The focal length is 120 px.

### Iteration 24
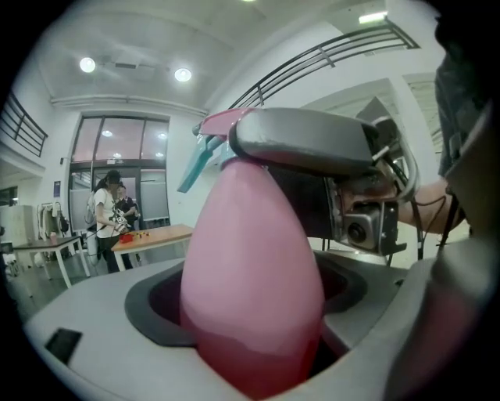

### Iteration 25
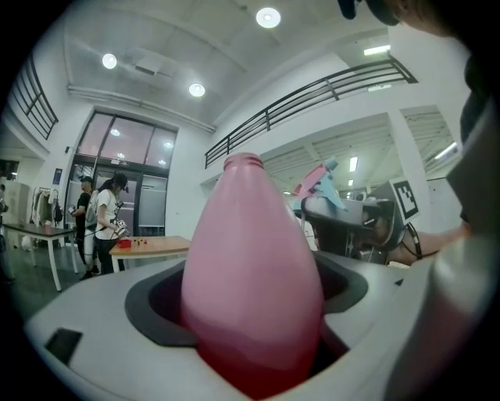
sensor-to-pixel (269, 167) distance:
2.96 m
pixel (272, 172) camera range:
3.31 m
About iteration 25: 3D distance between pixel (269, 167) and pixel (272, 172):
0.38 m
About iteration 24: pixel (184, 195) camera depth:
2.01 m
